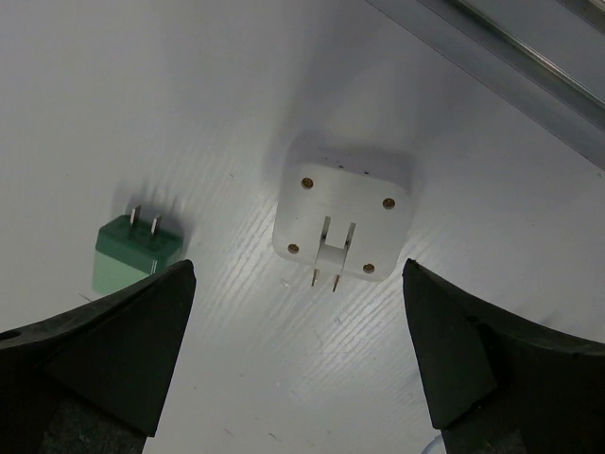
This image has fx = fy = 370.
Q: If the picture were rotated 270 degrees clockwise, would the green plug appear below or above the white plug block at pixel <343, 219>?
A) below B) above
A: A) below
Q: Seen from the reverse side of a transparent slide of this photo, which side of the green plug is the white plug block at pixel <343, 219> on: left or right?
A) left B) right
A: A) left
